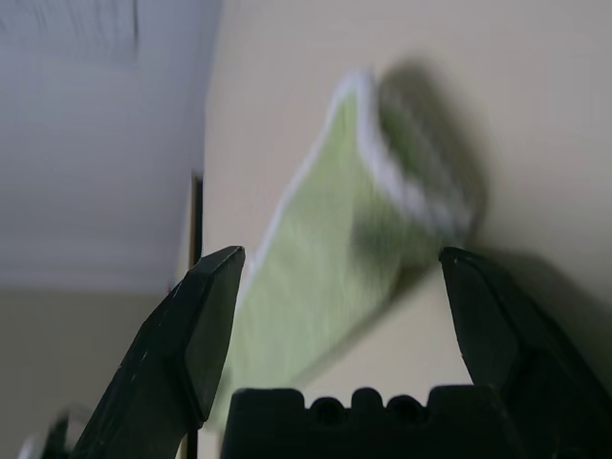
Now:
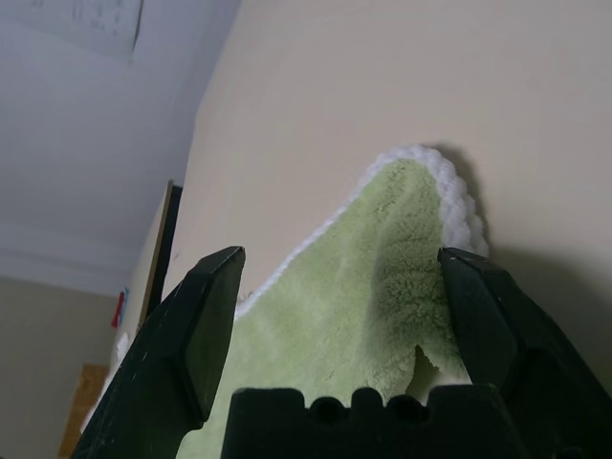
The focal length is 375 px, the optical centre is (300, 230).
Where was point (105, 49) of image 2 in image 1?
[110, 59]
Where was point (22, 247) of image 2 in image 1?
[71, 260]
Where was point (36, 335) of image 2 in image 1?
[98, 338]
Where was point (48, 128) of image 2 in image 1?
[73, 145]
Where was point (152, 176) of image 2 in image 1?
[176, 174]
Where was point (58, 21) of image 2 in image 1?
[64, 41]
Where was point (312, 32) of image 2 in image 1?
out of view
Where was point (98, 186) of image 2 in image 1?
[128, 193]
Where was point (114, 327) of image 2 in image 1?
hidden
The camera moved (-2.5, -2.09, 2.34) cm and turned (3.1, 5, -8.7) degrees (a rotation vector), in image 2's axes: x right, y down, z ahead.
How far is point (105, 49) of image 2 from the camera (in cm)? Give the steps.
In image 1: (110, 59)
Lens distortion: small
Without the rotation = (110, 59) rotated by (-3.1, -5, 8.7) degrees = (100, 46)
Parallax in x = 100 - 105 = -5 px, too small to triangulate
Estimated depth ≈ 130.1 cm
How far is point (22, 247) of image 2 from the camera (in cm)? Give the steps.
In image 1: (71, 260)
Lens distortion: small
Without the rotation = (71, 260) rotated by (-3.1, -5, 8.7) degrees = (19, 243)
Parallax in y = 243 - 247 = -4 px, too small to triangulate
Estimated depth ≈ 206.7 cm
